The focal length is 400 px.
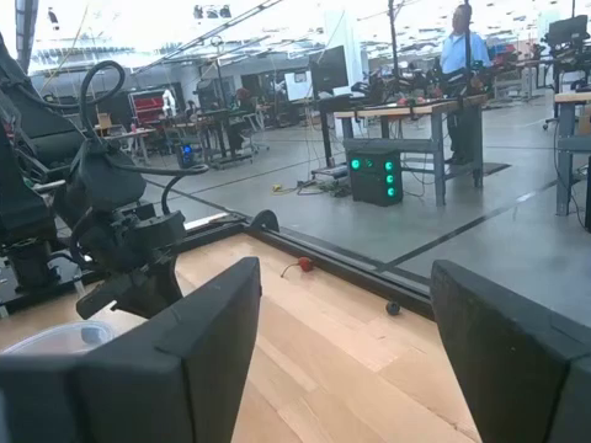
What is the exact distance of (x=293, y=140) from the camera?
493.2 centimetres

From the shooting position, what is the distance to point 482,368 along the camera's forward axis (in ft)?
0.261

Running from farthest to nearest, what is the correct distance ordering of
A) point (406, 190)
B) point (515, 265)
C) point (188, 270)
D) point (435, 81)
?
1. point (406, 190)
2. point (435, 81)
3. point (515, 265)
4. point (188, 270)

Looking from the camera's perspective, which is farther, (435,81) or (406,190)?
(406,190)

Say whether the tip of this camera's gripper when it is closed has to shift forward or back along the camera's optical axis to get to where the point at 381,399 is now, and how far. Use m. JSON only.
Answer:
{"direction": "forward", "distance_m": 0.216}

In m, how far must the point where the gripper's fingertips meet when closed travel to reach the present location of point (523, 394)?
0.050

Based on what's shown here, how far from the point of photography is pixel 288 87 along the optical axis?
4.864m

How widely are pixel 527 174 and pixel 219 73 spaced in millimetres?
3568

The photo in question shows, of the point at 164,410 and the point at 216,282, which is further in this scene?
the point at 216,282

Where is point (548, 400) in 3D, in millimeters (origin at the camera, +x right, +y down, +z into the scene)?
(40, 29, 61)

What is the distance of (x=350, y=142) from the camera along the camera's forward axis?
3.557m

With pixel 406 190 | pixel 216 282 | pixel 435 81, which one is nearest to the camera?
pixel 216 282

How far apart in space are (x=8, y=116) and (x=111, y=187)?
0.601 feet

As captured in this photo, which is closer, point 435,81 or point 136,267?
point 136,267

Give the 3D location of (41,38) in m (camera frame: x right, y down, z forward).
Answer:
(-2.776, -2.000, 4.364)

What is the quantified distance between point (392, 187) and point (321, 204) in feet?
2.141

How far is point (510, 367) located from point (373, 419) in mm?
268

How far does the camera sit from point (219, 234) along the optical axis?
809 millimetres

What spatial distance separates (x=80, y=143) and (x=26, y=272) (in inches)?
11.28

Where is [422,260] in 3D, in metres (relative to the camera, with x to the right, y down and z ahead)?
(0.762, 0.230, 2.343)

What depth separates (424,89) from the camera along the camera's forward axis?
10.263ft

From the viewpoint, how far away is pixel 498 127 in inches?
190.00

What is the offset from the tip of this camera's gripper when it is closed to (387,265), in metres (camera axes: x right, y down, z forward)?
(0.538, 0.243, 2.256)

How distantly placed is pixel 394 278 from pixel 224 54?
15.993ft

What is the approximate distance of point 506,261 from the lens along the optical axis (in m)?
2.203

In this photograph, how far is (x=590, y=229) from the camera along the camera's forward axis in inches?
94.64

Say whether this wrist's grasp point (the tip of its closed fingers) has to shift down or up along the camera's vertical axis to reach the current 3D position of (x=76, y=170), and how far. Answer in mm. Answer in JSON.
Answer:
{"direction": "up", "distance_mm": 72}
